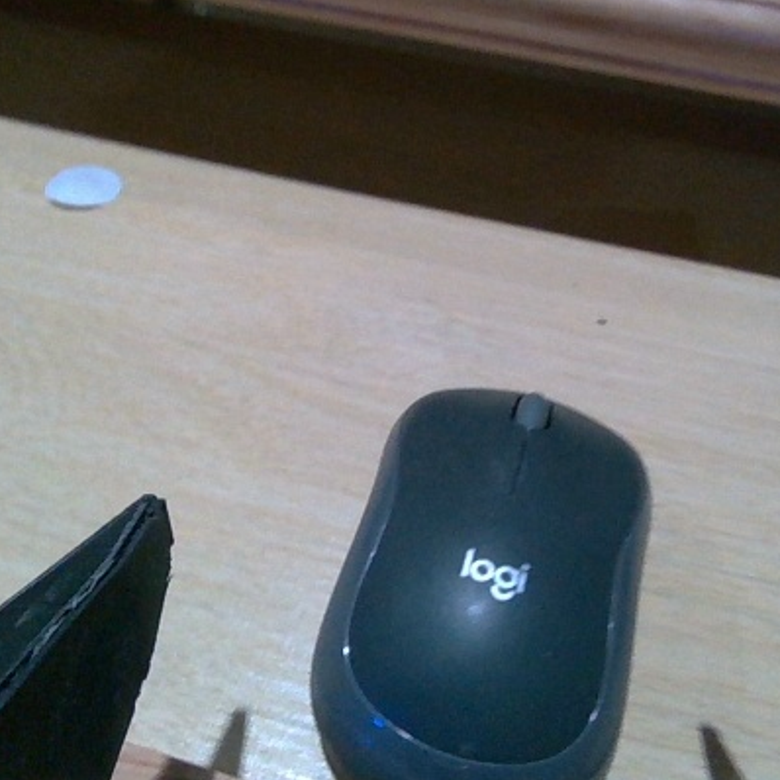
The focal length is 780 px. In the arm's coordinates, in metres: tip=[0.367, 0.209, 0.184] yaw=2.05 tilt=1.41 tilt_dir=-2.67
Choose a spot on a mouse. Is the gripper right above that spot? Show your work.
Mouse: at (487, 600)
Spot straight below the gripper: (450, 680)
Gap right in the image: about 0.006 m
Gap up in the image: about 0.012 m
Image right, in the arm's axes = (cos(yaw), sin(yaw)) = (cos(2.05), sin(2.05)) = (-0.461, 0.887)
Image up, in the arm's axes = (-sin(yaw), cos(yaw)) = (-0.887, -0.461)
Move = gap right * image right + gap up * image up = 0.006 * (-0.461, 0.887) + 0.012 * (-0.887, -0.461) = (-0.013, 0.000) m
Goal = tip + move = (0.367, 0.209) + (-0.013, 0.000) = (0.354, 0.209) m
Distance to move = sqrt((-0.013)^2 + 0.000^2) = 0.013 m
Lined up (within 0.02 m)? 0.013 < 0.02, so yes
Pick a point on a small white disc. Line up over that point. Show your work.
Small white disc: at (87, 189)
Spot straight below the gripper: (450, 680)
Gap right in the image: about -0.118 m
Gap up in the image: about 0.174 m
Image right, in the arm's axes = (cos(yaw), sin(yaw)) = (cos(2.05), sin(2.05)) = (-0.461, 0.887)
Image up, in the arm's axes = (-sin(yaw), cos(yaw)) = (-0.887, -0.461)
Move = gap right * image right + gap up * image up = -0.118 * (-0.461, 0.887) + 0.174 * (-0.887, -0.461) = (-0.100, -0.185) m
Goal = tip + move = (0.367, 0.209) + (-0.100, -0.185) = (0.267, 0.024) m
Distance to move = sqrt((-0.100)^2 + (-0.185)^2) = 0.210 m
Lined up already (within 0.02 m)? 0.210 >= 0.02, so no
